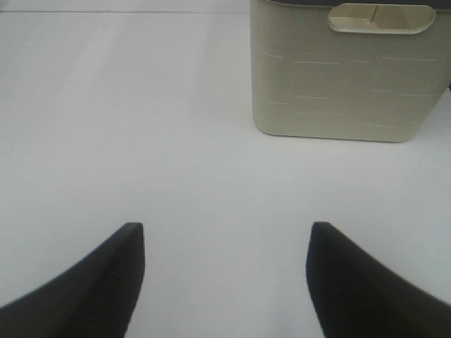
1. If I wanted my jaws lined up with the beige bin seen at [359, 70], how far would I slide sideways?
right by 14.5 centimeters
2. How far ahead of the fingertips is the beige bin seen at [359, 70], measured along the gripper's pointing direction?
27.3 centimeters
